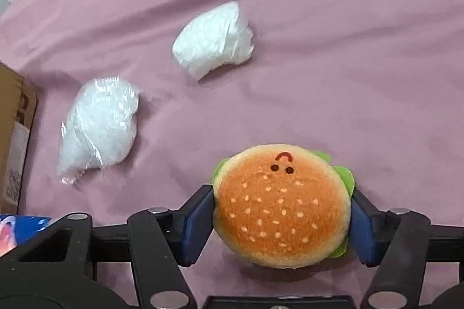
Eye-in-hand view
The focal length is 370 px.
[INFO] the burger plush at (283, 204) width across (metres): 0.044
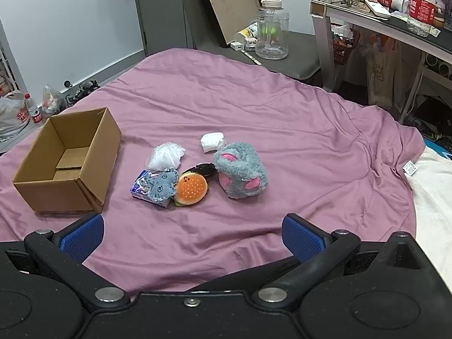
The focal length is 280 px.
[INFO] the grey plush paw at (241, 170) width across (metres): 0.075
